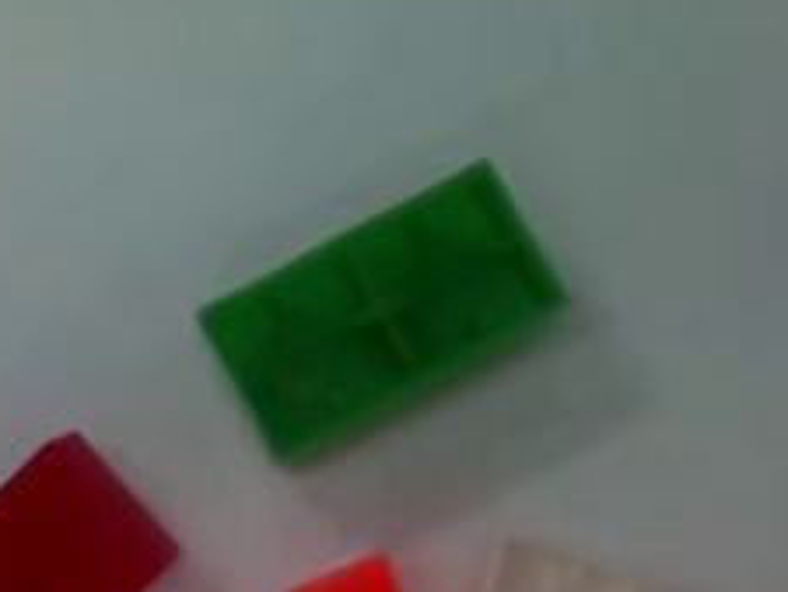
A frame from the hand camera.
the green block at <418, 296> longest visible dimension (cm): 3.2
the green block at <418, 296> width (real) (cm): 1.7
the green block at <418, 296> depth value (cm): 20.4
